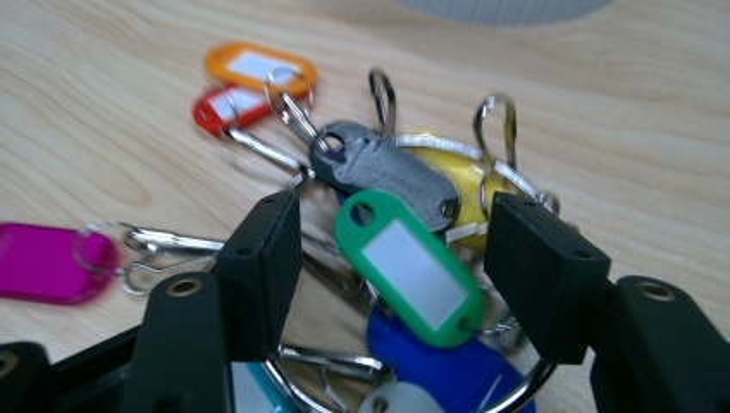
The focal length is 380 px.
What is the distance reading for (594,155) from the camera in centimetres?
13.3

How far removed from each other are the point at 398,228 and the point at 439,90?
0.072m

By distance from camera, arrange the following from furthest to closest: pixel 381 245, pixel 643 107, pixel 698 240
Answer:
pixel 643 107 > pixel 698 240 > pixel 381 245

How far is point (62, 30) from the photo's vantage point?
6.15 inches

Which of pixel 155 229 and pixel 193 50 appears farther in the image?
pixel 193 50

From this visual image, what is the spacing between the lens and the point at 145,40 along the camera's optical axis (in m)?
0.154

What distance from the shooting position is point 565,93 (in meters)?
0.146

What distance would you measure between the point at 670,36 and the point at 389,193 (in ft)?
0.523

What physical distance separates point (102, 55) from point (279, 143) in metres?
0.087

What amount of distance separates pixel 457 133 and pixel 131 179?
0.113 m

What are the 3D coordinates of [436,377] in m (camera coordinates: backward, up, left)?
(-0.092, -0.042, -0.018)

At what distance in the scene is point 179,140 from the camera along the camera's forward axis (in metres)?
0.131

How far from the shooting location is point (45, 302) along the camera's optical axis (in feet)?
0.339

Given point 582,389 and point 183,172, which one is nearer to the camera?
point 582,389

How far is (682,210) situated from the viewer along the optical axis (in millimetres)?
123

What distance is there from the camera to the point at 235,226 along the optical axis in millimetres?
116

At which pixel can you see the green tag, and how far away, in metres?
(408, 267), 0.096 metres

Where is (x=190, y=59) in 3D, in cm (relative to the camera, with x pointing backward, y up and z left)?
(-15.0, 5.9, 7.0)
